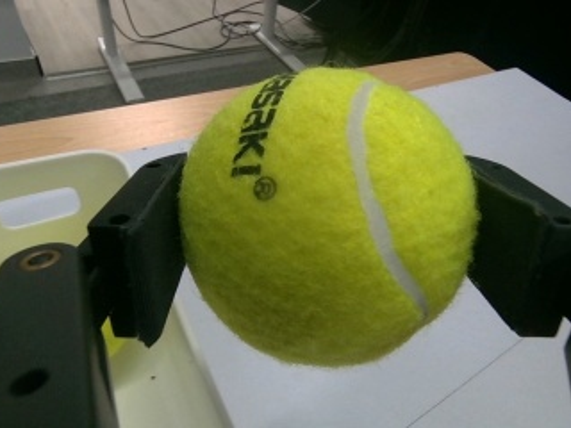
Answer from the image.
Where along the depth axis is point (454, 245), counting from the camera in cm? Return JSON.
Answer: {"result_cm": 7.9}
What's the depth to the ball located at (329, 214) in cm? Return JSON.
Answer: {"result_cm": 7.1}
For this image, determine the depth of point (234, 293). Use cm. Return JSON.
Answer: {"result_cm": 8.1}
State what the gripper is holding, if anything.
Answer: The gripper is holding a yellow-green tennis ball.
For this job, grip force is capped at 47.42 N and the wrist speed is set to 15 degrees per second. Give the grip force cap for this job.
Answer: 47.42 N
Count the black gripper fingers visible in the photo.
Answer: two
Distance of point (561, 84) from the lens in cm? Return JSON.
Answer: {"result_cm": 113.3}
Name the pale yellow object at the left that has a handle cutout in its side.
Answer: a plastic bin
